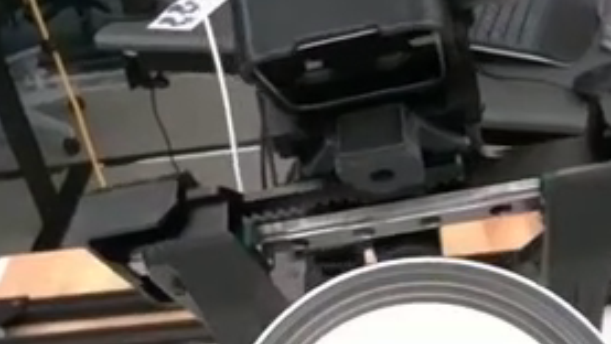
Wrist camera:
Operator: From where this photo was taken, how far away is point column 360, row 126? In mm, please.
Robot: I'd say 163 mm.
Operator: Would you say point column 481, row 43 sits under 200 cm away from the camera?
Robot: yes
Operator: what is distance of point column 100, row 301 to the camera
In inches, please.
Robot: The camera is 28.5 in from point column 100, row 301.
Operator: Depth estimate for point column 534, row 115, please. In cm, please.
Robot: Its depth is about 84.7 cm.
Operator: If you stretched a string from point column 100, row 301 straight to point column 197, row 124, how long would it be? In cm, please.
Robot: It's about 214.8 cm.
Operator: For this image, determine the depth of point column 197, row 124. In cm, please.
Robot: It's roughly 284.0 cm from the lens.
